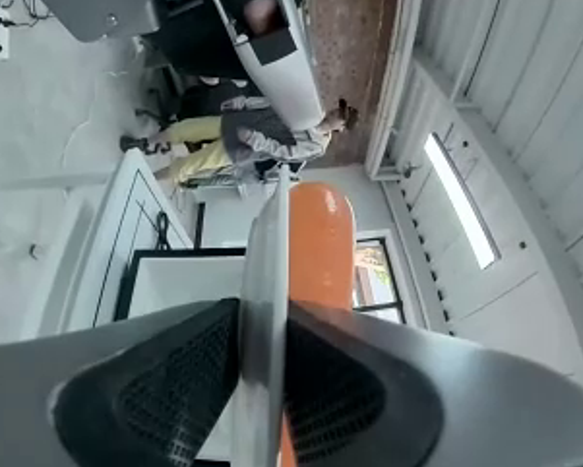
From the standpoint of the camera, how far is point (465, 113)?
2173mm

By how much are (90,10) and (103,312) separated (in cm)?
61.2

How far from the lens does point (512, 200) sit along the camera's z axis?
1.778 metres

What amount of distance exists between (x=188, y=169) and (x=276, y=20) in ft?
6.550

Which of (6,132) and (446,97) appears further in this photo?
(446,97)

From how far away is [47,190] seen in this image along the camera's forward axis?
118.5cm

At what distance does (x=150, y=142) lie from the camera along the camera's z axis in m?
2.072

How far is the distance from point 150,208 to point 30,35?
3.935ft

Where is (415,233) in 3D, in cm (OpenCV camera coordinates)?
(162.4, 4.2, 382.9)

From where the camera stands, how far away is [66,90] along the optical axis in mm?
1233

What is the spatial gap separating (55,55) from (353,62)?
2904 mm

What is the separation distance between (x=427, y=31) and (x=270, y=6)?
3447 mm

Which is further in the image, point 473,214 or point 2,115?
point 473,214

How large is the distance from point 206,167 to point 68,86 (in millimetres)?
1040

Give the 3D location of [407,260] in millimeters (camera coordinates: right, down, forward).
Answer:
(1464, 375, 3733)

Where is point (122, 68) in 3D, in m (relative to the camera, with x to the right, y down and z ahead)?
(-1.341, -1.260, 1.835)

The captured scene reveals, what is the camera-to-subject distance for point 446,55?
236.3 centimetres

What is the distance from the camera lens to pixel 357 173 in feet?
14.918

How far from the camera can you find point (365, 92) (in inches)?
129.45

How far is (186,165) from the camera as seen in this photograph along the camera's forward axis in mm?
1927

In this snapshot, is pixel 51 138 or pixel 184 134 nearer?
pixel 51 138

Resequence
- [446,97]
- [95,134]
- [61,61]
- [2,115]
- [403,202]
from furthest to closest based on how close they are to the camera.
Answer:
[403,202]
[446,97]
[95,134]
[61,61]
[2,115]

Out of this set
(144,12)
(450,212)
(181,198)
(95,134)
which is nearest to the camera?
(144,12)
